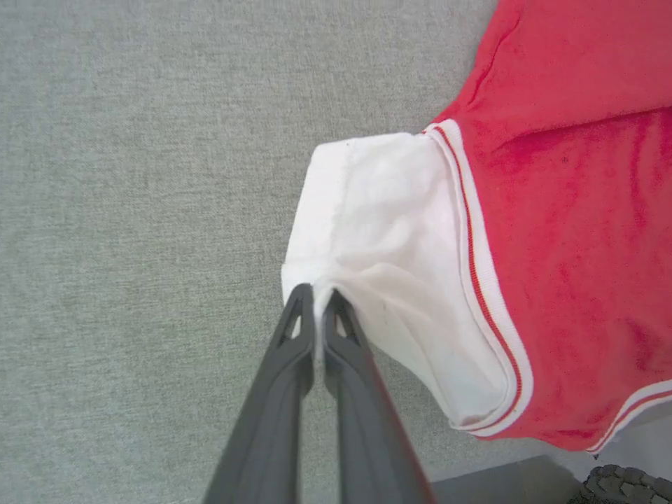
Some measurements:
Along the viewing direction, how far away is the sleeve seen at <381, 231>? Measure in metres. 0.142 m.
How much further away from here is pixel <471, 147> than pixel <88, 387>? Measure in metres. 0.039 m.
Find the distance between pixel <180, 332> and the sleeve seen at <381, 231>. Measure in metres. 0.093 m.
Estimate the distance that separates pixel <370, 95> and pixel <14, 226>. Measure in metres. 0.170 m.
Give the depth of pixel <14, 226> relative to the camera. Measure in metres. 0.136 m.
